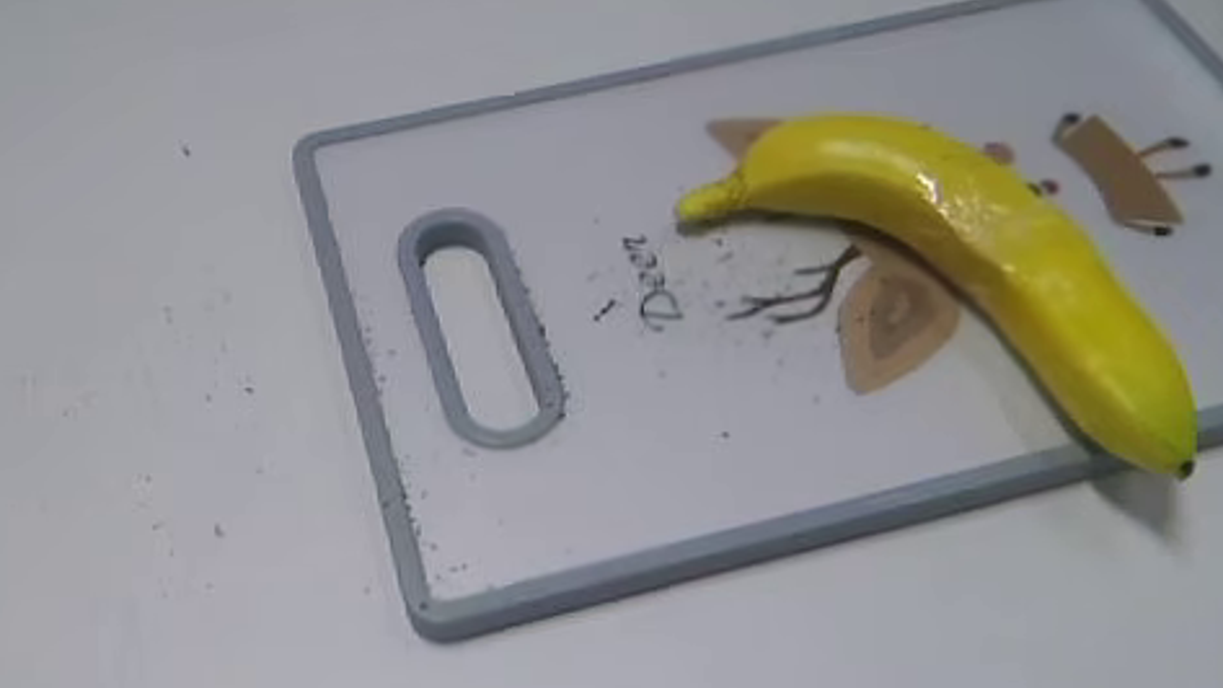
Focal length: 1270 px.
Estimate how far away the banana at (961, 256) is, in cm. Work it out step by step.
Physical size: about 16.1 cm
Edges: (752, 144), (1185, 377)
Size in pixels = sqrt((1185 - 752)^2 + (377 - 144)^2) = 492 px
Depth = focal length * physical size / size in pixels = 1270 * 16.1 / 492 = 41.6 cm
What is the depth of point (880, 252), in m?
0.447
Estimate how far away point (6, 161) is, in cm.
49.2
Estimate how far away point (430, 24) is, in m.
0.534
